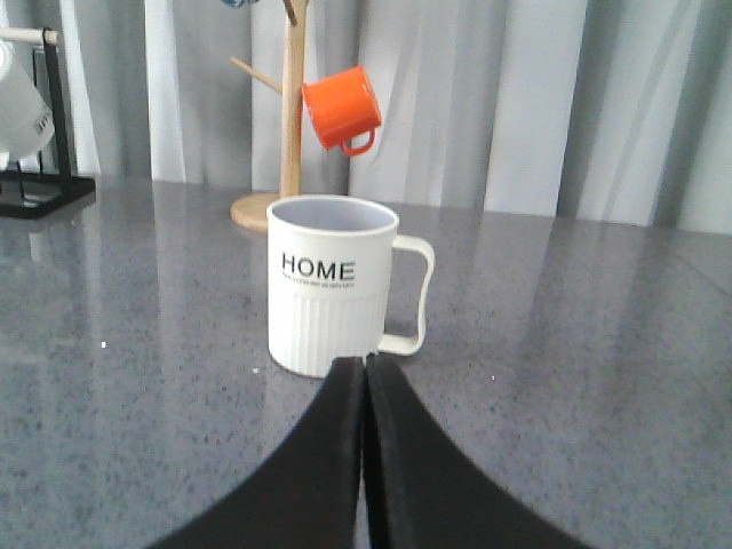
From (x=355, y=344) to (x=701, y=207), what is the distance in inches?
23.97

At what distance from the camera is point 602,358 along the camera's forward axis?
0.41 metres

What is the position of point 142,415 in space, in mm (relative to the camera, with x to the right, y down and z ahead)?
(-120, 85, 310)

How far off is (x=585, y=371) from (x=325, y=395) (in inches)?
13.43

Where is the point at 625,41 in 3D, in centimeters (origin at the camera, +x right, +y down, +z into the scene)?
(30.9, -25.8, 66.8)

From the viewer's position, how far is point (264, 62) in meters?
0.72

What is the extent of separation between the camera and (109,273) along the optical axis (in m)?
0.48

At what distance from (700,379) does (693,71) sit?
0.46 metres

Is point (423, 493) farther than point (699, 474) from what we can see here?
No

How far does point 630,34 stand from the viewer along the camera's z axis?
2.179 ft

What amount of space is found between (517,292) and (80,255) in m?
0.39

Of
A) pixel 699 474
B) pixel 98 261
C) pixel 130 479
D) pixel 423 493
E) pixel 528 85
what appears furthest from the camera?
pixel 528 85

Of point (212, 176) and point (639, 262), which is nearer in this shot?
point (639, 262)

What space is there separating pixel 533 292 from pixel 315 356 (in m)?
0.25

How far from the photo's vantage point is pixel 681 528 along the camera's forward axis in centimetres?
26.4

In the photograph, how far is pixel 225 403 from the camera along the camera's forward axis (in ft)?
1.07

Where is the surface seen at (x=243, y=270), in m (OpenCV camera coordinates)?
(-0.107, 0.008, 0.506)

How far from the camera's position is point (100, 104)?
0.75 meters

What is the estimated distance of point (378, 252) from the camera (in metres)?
0.33

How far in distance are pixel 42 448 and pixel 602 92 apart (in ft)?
2.24

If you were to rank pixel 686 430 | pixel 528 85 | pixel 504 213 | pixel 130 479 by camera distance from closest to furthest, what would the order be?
pixel 130 479, pixel 686 430, pixel 528 85, pixel 504 213

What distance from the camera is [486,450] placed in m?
0.30

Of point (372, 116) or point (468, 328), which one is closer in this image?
point (468, 328)
